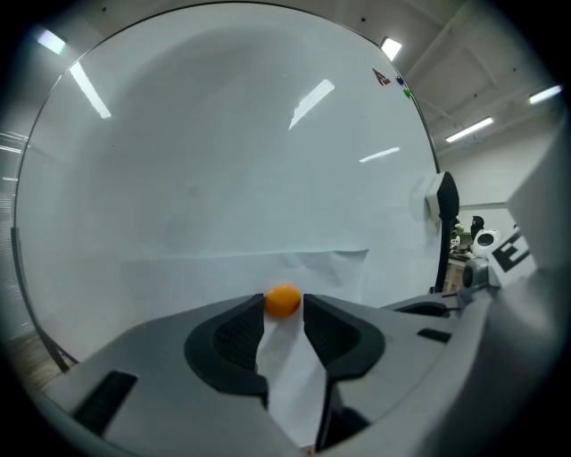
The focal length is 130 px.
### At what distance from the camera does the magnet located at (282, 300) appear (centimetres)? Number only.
12.0

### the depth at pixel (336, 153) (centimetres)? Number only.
11.9

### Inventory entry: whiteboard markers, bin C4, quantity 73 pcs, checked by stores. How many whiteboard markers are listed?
The entry lists 73 pcs of whiteboard markers.

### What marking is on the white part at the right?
Black lettering

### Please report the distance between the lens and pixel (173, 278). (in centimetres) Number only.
8.6

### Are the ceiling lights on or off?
Switched on

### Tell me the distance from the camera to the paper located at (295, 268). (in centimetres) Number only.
12.4

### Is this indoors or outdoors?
Indoors

